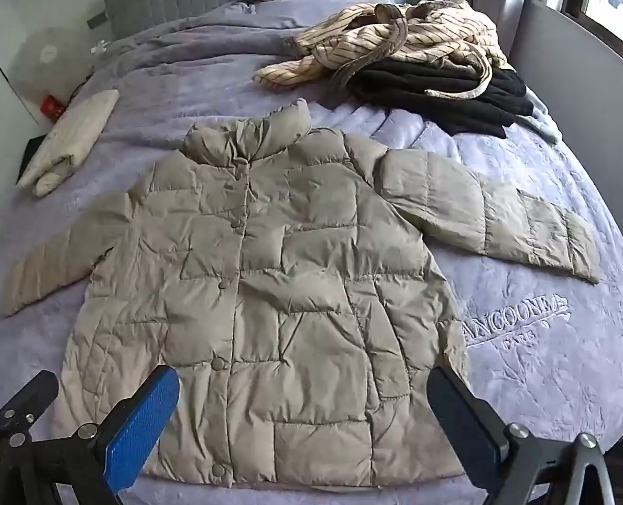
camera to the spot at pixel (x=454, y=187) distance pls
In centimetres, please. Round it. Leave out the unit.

43

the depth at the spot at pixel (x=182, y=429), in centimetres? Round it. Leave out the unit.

24

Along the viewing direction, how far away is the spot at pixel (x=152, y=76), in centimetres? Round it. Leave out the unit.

68

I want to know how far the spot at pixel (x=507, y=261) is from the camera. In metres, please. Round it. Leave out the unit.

0.41

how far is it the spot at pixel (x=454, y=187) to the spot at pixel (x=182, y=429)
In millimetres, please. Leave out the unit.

509

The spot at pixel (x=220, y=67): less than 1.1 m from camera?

Yes.

